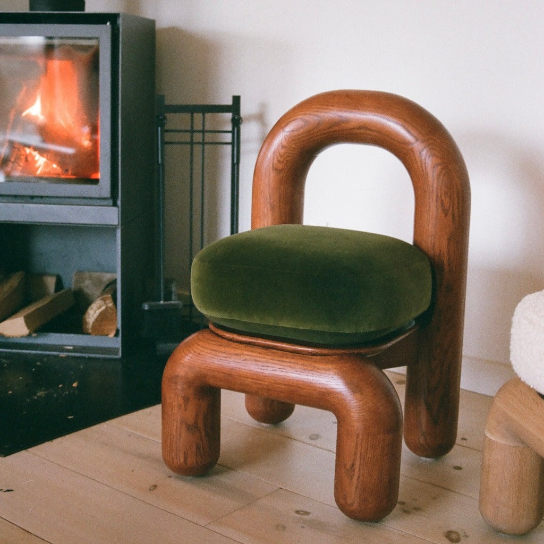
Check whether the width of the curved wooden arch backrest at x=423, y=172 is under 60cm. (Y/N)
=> Y
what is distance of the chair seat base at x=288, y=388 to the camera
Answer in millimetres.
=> 1798mm
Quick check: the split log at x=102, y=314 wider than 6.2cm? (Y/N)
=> Y
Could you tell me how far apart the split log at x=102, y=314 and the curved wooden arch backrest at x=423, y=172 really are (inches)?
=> 43.5in
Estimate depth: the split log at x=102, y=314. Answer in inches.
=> 107.2in
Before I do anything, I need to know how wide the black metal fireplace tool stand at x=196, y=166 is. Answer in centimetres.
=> 21.8cm
